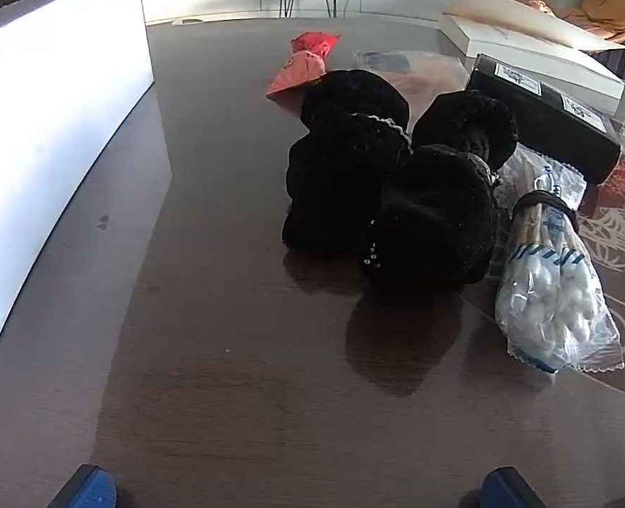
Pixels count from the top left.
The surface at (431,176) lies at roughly 14 cm from the camera.
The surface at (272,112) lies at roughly 28 cm from the camera.
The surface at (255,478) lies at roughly 11 cm from the camera.
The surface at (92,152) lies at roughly 23 cm from the camera.
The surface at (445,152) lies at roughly 14 cm from the camera.
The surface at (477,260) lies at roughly 14 cm from the camera.
